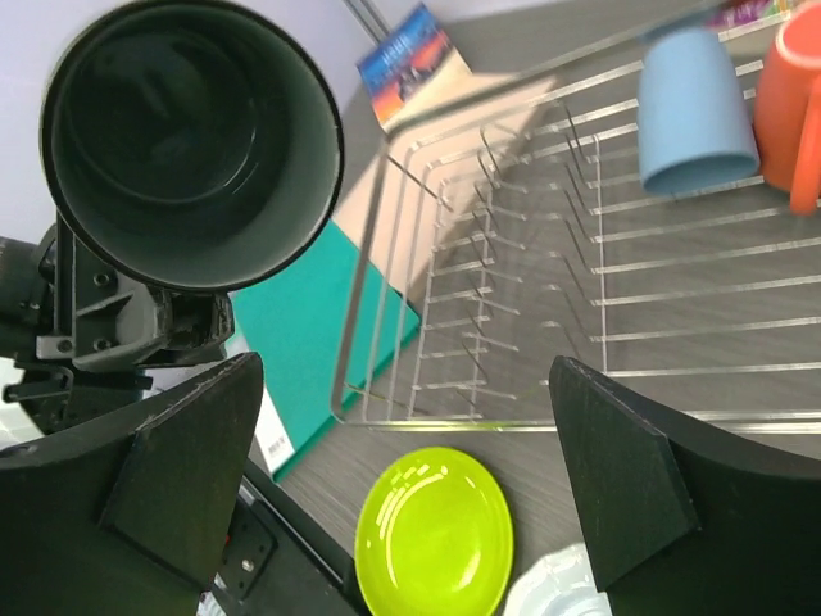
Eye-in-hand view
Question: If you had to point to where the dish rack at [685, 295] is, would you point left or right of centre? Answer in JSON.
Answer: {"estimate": "right"}

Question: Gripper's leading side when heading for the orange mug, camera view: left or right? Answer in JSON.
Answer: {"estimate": "right"}

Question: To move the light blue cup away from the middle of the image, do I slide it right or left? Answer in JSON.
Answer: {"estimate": "right"}

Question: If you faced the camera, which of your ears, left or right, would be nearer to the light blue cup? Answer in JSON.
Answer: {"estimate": "left"}

